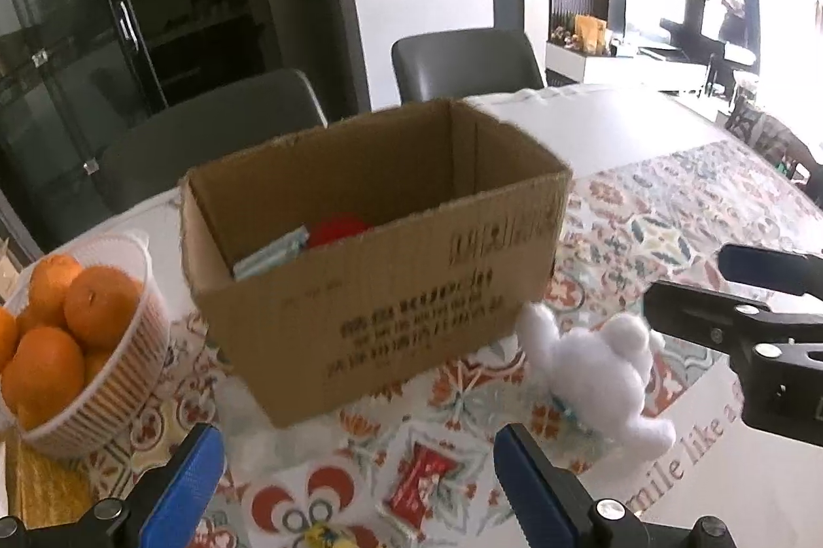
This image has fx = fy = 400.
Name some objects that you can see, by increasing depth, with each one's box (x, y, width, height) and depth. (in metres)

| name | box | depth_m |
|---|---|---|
| brown cardboard box | [182, 101, 388, 325] | 0.199 |
| white plush toy | [516, 304, 159, 155] | 0.231 |
| orange fruit | [1, 326, 84, 104] | 0.231 |
| red snack packet | [387, 443, 72, 87] | 0.237 |
| orange fruit | [64, 265, 77, 86] | 0.266 |
| orange fruit | [85, 351, 27, 35] | 0.276 |
| orange fruit | [28, 254, 55, 73] | 0.281 |
| red round object | [307, 214, 64, 34] | 0.316 |
| black chair | [94, 69, 232, 142] | 0.541 |
| black chair | [392, 28, 152, 75] | 0.659 |

